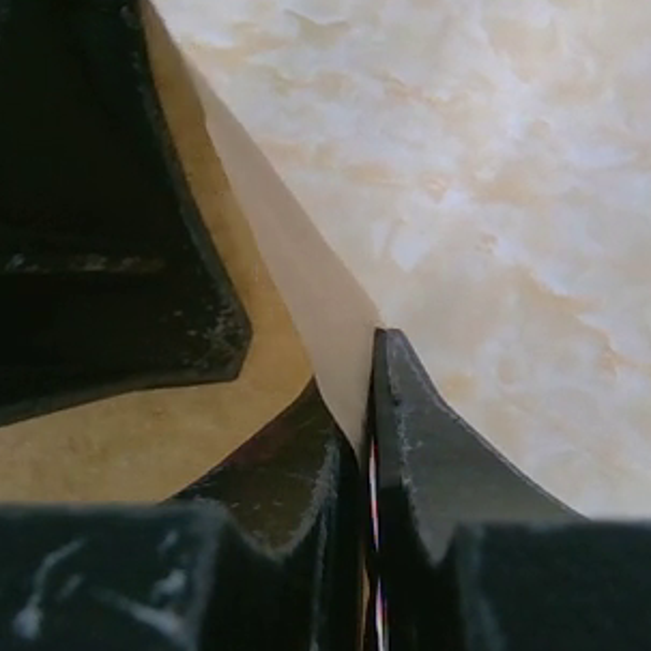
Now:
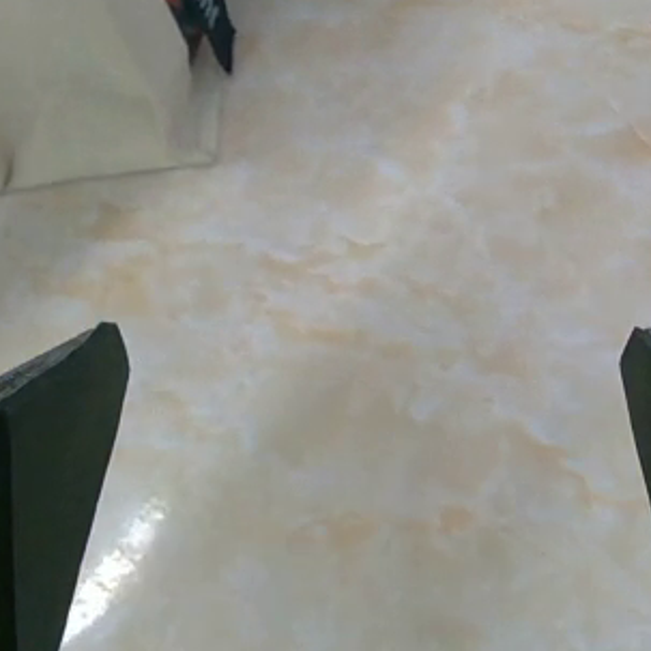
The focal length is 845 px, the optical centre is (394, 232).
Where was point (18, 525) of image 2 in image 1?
on the gripper
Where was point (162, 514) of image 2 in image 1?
hidden
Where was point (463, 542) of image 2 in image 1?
[464, 415]
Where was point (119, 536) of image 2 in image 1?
hidden
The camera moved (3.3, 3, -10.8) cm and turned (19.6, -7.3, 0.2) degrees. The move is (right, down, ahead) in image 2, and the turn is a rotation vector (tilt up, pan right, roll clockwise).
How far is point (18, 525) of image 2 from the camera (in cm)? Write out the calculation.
In image 1: it moves with the camera, so can't triangulate
Depth ≈ 10.5 cm
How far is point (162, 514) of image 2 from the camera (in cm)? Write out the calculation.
In image 1: hidden, so can't triangulate
Depth ≈ 39.4 cm
